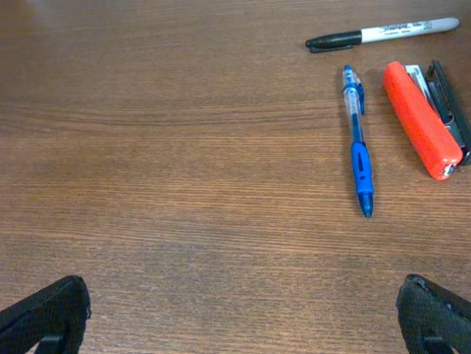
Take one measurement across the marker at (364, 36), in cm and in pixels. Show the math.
Actual size ≈ 13.6 cm
Edges: (308, 46), (458, 20)
Size in the image = √((458 − 308)² + (46 − 20)²) = 152 px
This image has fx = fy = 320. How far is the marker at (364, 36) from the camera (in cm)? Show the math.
Depth = focal length × actual size ÷ size in the image = 320 × 13.6 ÷ 152 = 28.6 cm
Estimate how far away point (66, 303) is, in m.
0.084
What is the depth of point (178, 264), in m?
0.213
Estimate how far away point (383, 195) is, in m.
0.217
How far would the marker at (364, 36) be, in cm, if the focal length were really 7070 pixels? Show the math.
Depth = focal length × actual size ÷ size in the image = 7070 × 13.6 ÷ 152 = 632.6 cm
